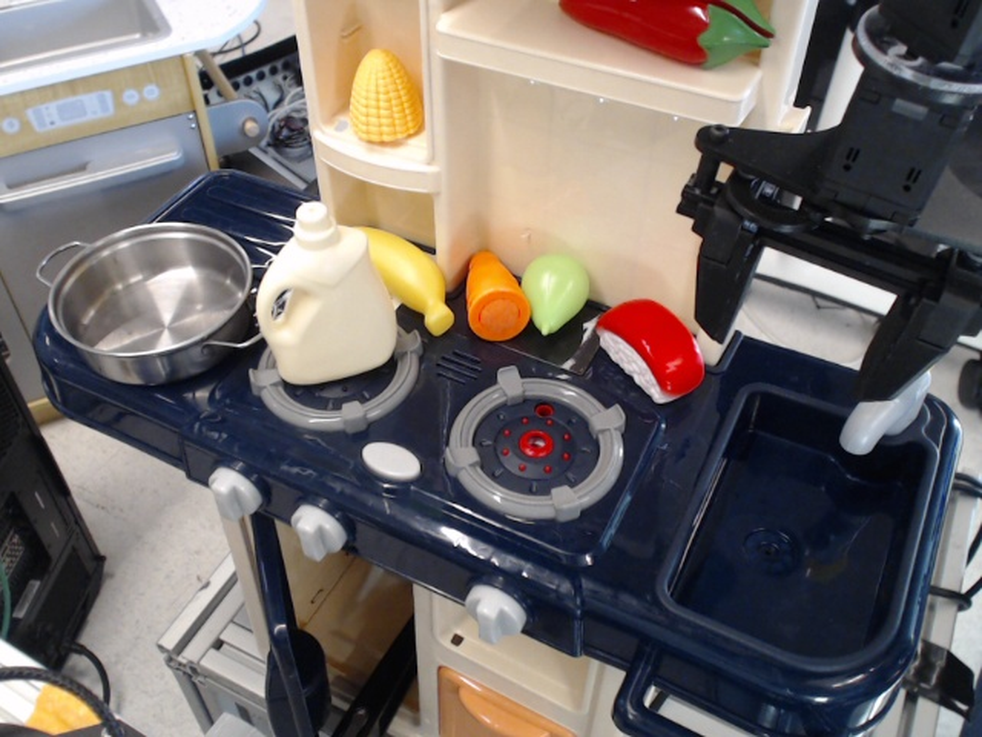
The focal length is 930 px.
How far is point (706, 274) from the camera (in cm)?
29.2
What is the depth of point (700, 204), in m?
0.287
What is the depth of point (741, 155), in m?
0.269
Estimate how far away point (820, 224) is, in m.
0.280
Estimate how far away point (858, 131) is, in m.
0.242
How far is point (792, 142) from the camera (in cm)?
27.6
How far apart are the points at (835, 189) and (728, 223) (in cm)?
3.2
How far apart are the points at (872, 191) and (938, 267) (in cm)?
3.8
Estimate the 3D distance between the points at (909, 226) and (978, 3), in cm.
6.4
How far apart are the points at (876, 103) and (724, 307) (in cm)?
8.2
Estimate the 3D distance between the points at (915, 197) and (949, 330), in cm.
4.3
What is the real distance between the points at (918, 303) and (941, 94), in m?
0.069
